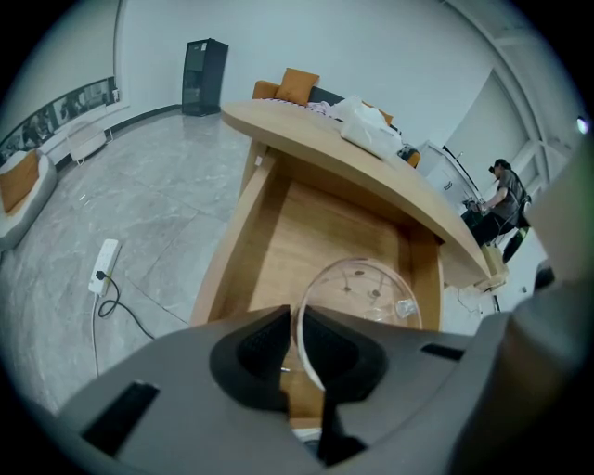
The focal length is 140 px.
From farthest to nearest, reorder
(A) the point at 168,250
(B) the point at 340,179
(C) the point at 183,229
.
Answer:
(C) the point at 183,229
(A) the point at 168,250
(B) the point at 340,179

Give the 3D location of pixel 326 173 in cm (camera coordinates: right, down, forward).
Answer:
(5.3, -11.0, 22.4)

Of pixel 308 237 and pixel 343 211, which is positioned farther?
pixel 343 211

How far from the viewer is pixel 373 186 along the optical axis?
138mm

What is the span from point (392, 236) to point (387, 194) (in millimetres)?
161

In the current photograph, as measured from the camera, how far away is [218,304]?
0.122 meters

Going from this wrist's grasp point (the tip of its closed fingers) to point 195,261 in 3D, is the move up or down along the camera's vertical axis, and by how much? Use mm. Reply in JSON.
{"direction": "down", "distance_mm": 30}

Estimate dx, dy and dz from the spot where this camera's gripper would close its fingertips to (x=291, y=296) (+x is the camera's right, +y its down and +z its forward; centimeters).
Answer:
(-1.2, 2.3, 6.6)

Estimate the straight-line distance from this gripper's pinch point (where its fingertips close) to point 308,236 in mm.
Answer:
118

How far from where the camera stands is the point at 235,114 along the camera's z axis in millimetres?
138

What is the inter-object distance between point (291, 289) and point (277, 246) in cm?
6.3

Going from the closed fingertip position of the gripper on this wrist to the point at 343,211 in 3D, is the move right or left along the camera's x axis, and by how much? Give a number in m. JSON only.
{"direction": "right", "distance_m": 0.081}

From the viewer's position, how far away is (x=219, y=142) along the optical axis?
0.969 metres

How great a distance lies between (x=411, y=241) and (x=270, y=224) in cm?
30.5

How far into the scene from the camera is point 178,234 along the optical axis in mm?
474

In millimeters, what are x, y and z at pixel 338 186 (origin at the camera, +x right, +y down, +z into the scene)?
(78, -93, 239)

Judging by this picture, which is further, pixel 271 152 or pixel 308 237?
pixel 308 237

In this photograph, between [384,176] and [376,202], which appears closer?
[384,176]

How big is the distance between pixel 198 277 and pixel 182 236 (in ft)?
0.640

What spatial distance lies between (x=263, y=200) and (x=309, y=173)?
0.093 metres

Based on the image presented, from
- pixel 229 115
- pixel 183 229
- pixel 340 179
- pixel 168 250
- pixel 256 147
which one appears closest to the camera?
pixel 229 115

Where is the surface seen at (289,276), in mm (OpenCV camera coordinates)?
(-8, 51, 184)

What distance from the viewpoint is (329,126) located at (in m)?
0.253

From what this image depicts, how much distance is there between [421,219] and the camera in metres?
0.149

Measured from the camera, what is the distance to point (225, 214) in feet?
1.940

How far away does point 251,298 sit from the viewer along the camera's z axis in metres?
0.162

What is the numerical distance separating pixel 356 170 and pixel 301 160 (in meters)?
0.114
